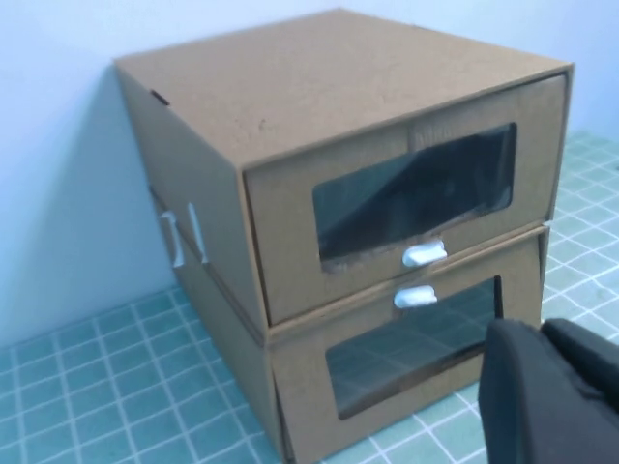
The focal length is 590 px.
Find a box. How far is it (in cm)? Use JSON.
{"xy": [291, 135], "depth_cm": 39.4}
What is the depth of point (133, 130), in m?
0.67
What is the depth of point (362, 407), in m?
0.51
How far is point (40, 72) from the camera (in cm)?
61.3
